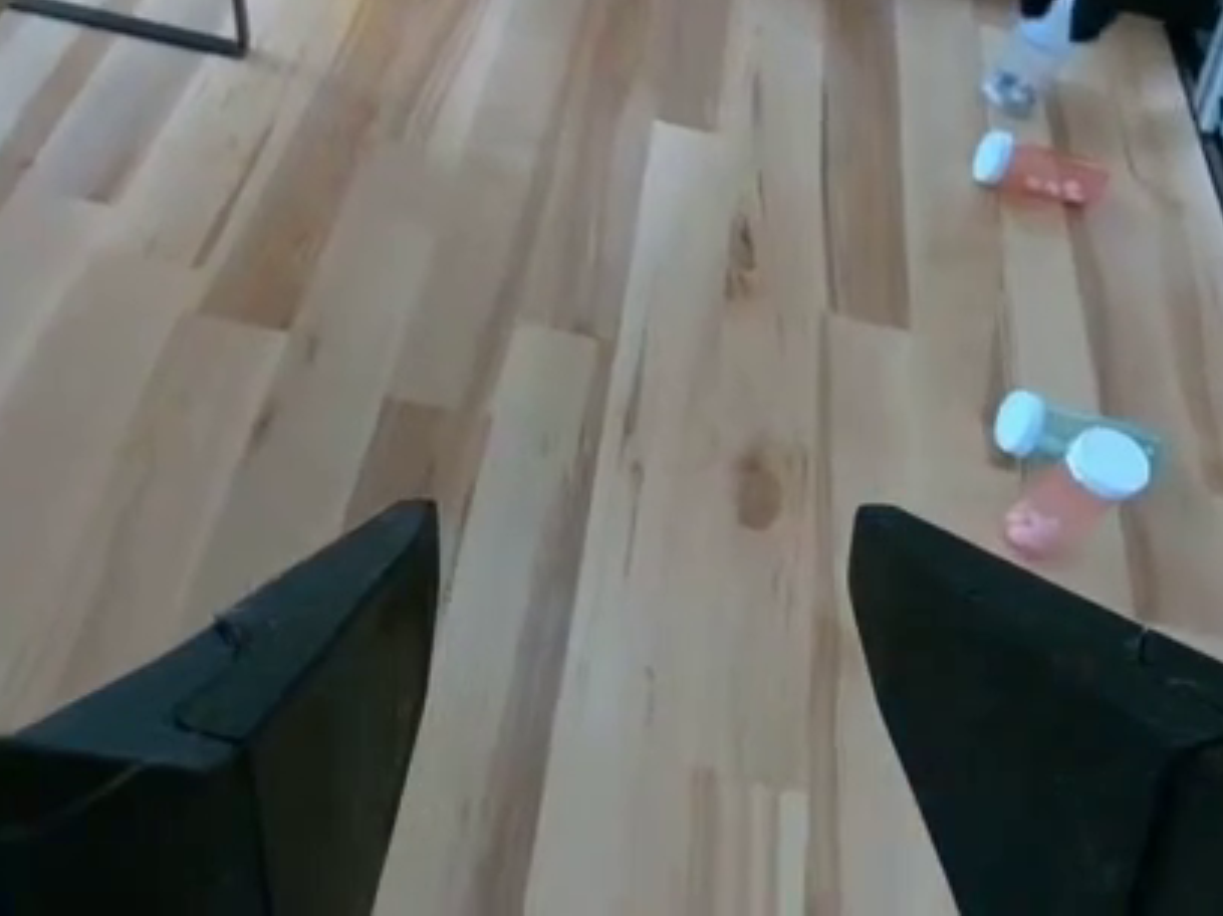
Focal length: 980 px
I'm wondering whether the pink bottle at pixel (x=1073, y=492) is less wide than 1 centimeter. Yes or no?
no
